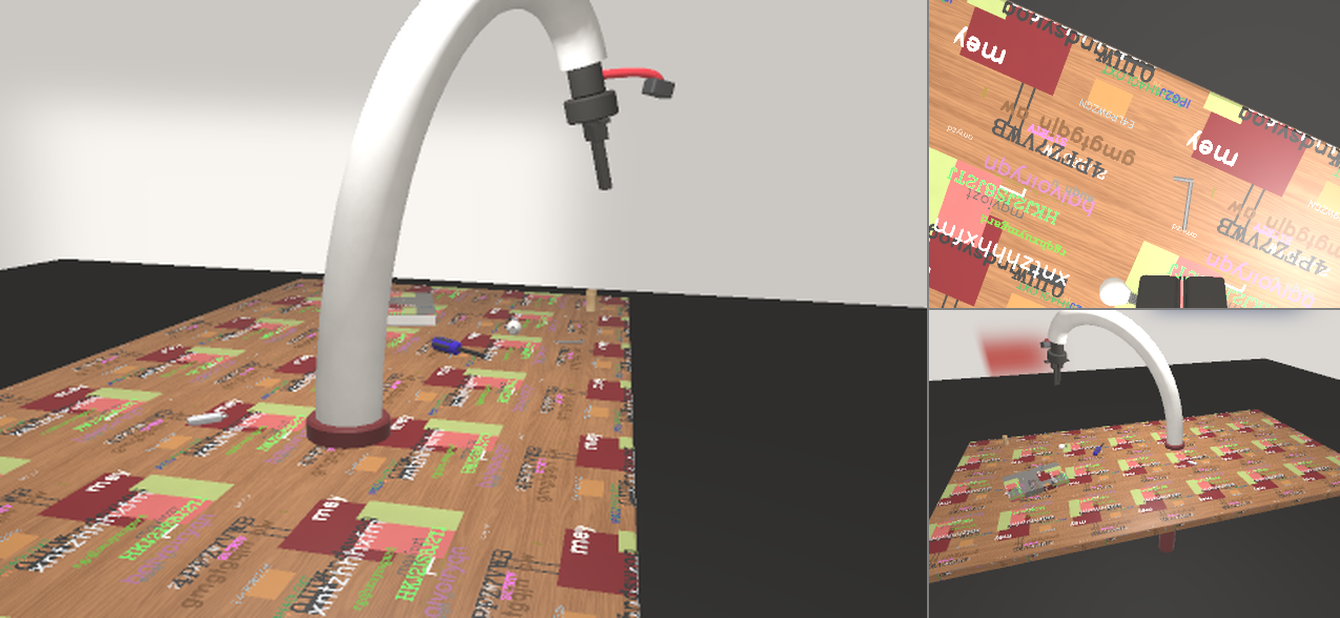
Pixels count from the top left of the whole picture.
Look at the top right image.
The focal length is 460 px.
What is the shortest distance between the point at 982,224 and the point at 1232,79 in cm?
72.0

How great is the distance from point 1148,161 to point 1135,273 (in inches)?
4.09

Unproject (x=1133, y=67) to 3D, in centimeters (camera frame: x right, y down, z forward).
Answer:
(0.0, -7.1, 38.7)

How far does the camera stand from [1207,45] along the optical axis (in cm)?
101.3

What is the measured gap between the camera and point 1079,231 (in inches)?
16.50

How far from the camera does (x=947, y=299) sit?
45.1cm

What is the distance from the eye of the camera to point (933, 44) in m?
0.411

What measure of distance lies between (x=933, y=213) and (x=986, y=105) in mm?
112

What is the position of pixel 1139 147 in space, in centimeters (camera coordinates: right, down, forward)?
(0.4, -0.5, 39.8)

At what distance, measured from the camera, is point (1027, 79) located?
403mm

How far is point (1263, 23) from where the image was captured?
0.987 meters

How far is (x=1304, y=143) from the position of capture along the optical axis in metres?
0.374

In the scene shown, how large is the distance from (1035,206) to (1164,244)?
0.388 ft

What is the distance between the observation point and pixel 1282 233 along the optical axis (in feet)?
1.279

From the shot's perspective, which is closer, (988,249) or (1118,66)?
(1118,66)
